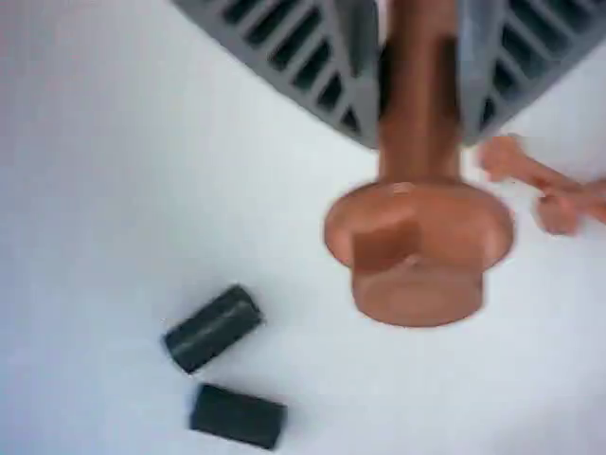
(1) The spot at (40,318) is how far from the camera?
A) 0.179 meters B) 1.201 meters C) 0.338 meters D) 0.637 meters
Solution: C
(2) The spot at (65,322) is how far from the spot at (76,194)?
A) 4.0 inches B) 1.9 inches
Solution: A
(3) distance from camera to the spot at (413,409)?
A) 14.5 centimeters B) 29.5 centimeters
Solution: B
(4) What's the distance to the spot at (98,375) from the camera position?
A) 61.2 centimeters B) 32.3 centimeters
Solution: B
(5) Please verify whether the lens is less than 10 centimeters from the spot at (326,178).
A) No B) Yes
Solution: A
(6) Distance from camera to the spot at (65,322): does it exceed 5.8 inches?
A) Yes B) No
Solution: A
